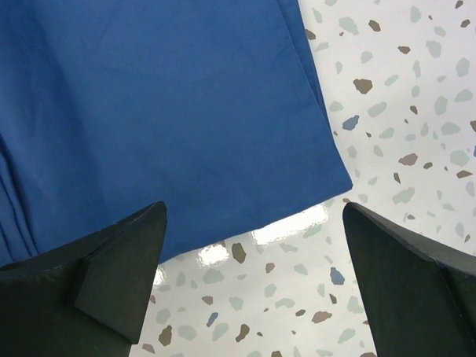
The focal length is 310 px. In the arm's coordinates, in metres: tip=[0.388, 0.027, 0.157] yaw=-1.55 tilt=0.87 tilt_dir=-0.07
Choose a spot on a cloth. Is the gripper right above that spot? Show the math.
Cloth: at (171, 91)
Where the gripper would land: (240, 191)
Error right in the picture ≈ -0.061 m
Error up in the picture ≈ 0.088 m
Picture right, in the arm's axes = (cos(yaw), sin(yaw)) = (cos(-1.55), sin(-1.55)) = (0.021, -1.000)
Picture up, in the arm's axes = (-sin(yaw), cos(yaw)) = (1.000, 0.021)
Move = error right · picture right + error up · picture up = -0.061 · (0.021, -1.000) + 0.088 · (1.000, 0.021) = (0.087, 0.063) m
Target = tip + move = (0.388, 0.027) + (0.087, 0.063) = (0.475, 0.090) m
Length of the move = √(0.087² + 0.063²) = 0.107 m
Lined up (within 0.02 m)? 0.107 ≥ 0.02, so no
